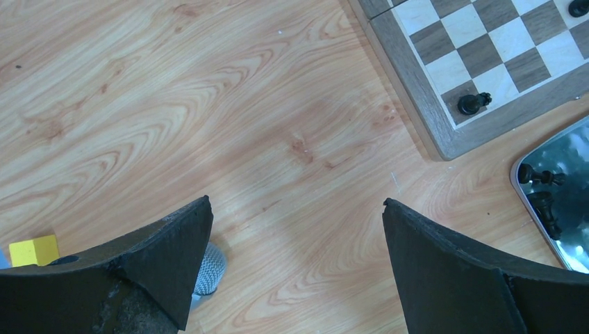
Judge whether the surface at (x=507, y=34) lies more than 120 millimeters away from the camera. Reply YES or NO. YES
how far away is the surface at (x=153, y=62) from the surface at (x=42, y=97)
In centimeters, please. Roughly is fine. Roughly 12 centimeters in a straight line.
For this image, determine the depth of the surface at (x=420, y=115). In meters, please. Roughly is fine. Depth: 0.27 meters.
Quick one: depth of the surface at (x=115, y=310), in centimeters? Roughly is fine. Around 7 centimeters.
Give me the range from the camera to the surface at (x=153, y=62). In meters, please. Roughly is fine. Looks like 0.30 meters.
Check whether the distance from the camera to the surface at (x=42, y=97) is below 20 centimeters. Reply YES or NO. NO
